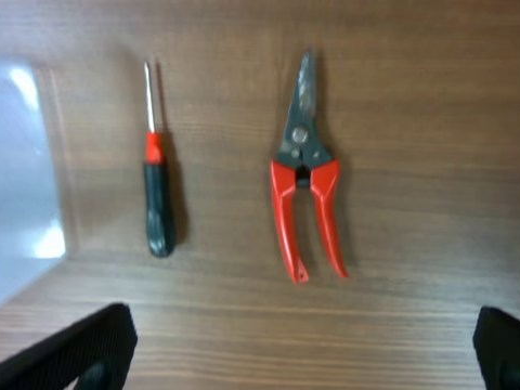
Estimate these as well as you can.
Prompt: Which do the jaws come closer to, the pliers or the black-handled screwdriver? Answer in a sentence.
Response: The pliers is closer.

